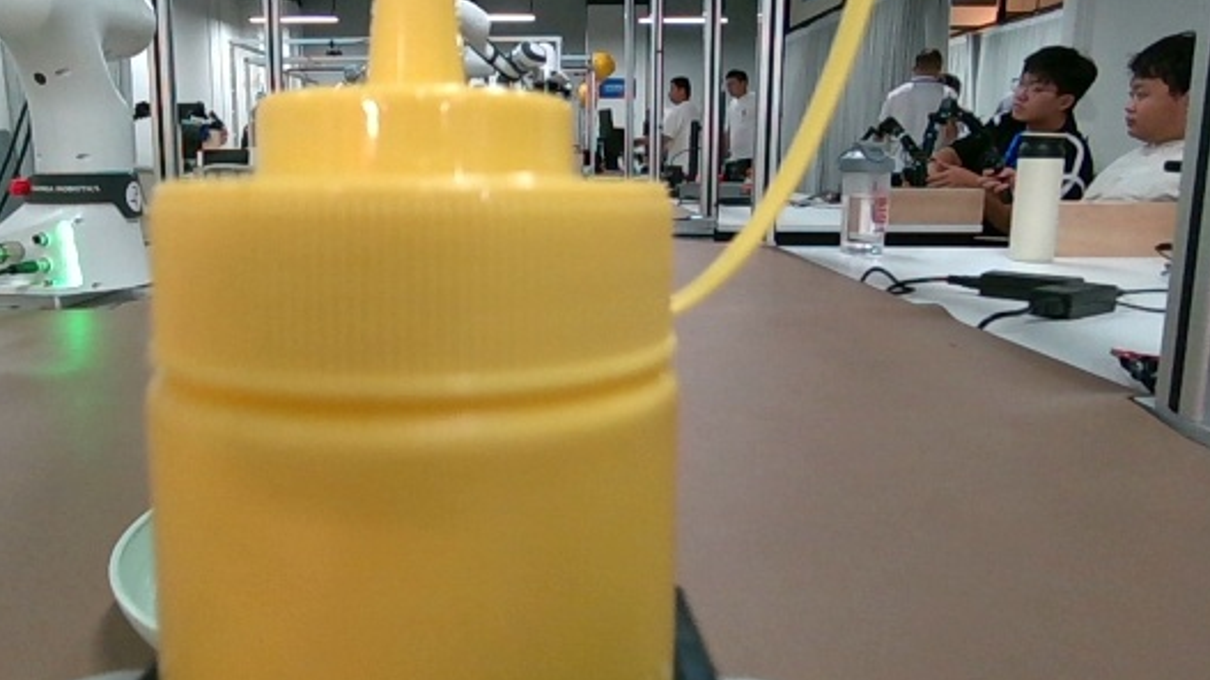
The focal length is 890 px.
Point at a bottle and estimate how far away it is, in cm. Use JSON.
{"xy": [412, 410], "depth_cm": 8.0}
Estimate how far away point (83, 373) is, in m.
0.69
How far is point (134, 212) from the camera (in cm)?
109.1
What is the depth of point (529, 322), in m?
0.08
